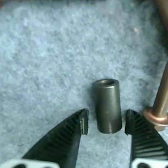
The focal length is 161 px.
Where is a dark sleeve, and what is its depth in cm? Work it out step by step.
Pixel: (108, 106)
Edge pixels: (104, 79), (109, 133)
Size in pixels = √((109 − 104)² + (133 − 79)²) = 54 px
Physical size ≈ 3.8 cm
Depth = focal length × physical size / size in pixels = 161 × 3.8 / 54 = 11.3 cm
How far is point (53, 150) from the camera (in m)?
0.082
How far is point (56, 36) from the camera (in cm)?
10.5
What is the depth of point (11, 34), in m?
0.104
